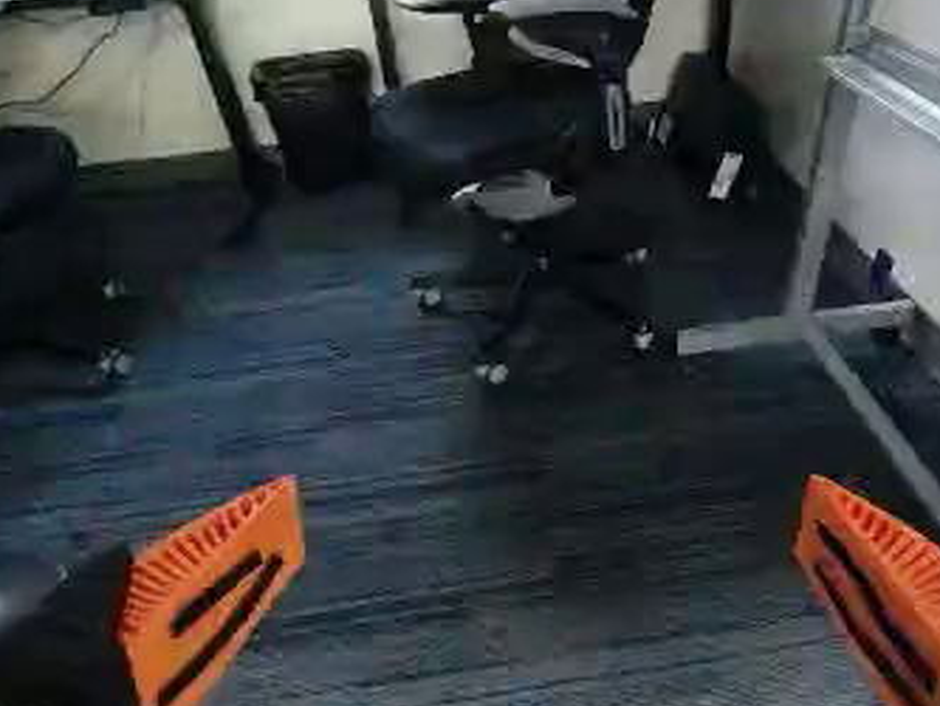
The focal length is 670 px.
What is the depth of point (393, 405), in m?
1.485
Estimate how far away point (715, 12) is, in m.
2.278
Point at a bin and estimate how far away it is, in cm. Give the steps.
Pixel: (317, 114)
Edges: (308, 52), (329, 189)
Size in pixels = √((329 - 308)² + (189 - 52)²) = 139 px
Physical size ≈ 44.3 cm
Distance = focal length · physical size / size in pixels = 670 · 44.3 / 139 = 213.5 cm
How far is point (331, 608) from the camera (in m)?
1.119
